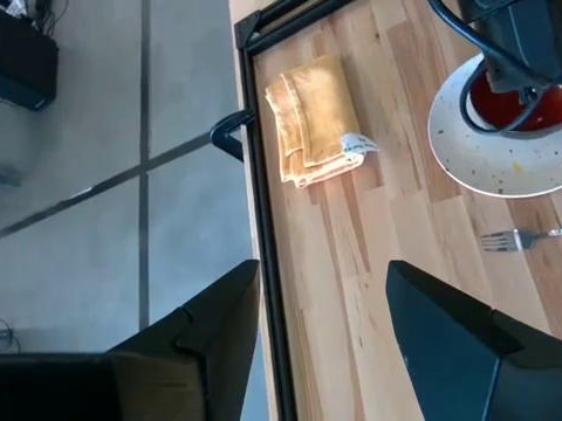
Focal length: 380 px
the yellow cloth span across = 12.7 centimeters
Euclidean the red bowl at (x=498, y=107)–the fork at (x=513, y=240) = 15.3 centimeters
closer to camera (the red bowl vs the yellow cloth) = the red bowl
